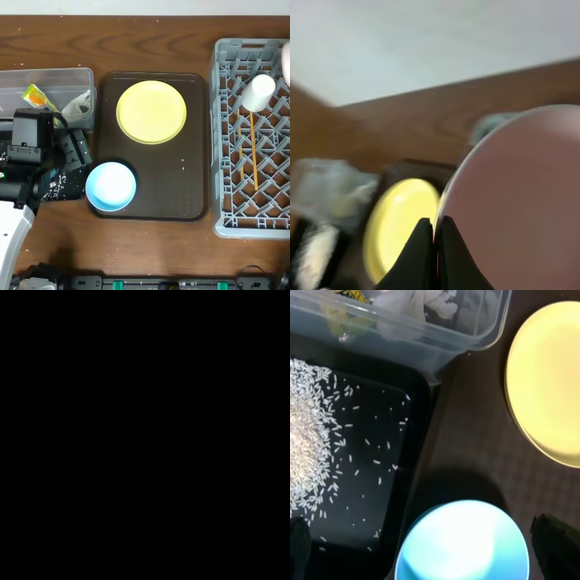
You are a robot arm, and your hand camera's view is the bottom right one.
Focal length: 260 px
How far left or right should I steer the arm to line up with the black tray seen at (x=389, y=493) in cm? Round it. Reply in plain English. 3 cm left.
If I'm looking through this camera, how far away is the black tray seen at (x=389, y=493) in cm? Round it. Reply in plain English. Around 25 cm.
